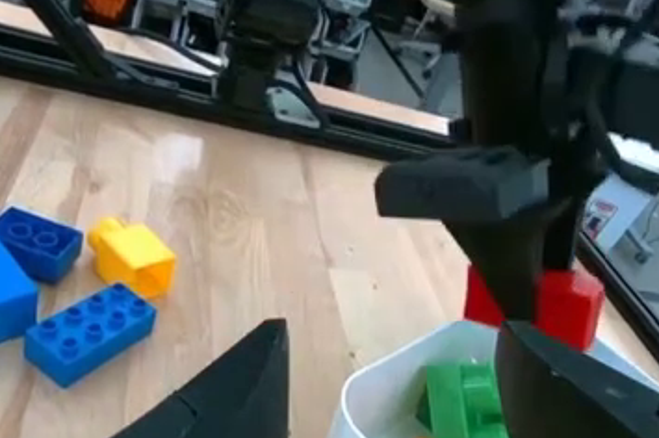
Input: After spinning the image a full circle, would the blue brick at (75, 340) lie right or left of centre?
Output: left
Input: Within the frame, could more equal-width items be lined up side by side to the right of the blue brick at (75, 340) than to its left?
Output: yes
